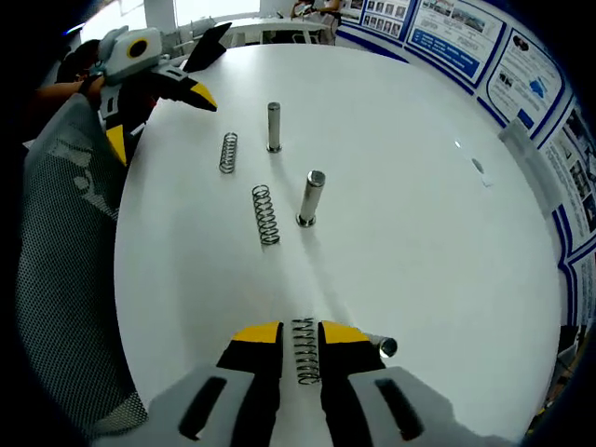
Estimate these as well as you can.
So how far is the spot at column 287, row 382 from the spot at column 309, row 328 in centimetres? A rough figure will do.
Approx. 5 centimeters
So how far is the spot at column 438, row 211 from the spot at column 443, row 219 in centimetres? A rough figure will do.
Approx. 1 centimeter
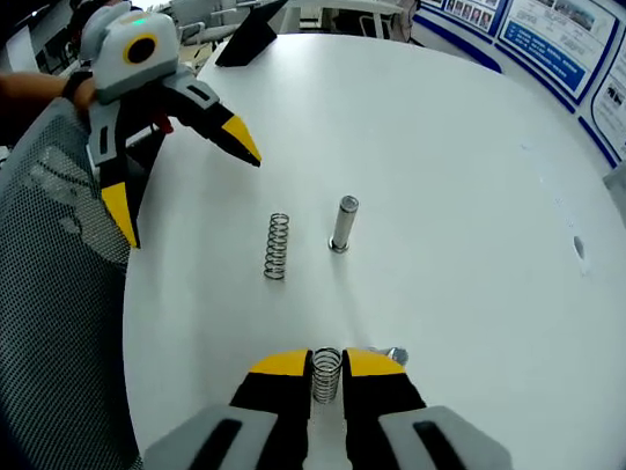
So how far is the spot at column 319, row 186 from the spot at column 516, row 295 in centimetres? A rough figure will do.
Approx. 23 centimeters
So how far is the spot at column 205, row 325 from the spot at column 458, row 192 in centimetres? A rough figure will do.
Approx. 28 centimeters
